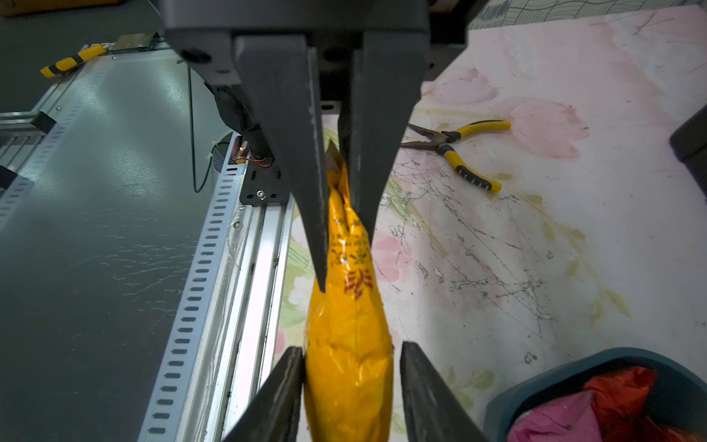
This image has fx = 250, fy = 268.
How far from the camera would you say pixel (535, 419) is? 16.4 centimeters
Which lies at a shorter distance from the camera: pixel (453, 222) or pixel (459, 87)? pixel (453, 222)
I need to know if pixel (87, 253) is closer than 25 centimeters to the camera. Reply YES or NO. NO
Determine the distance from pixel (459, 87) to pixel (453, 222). 24.1 centimeters
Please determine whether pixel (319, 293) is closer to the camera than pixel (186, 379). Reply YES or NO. YES
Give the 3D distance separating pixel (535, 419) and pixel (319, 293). 18.1 centimeters
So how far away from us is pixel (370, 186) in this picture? 8.3 centimeters
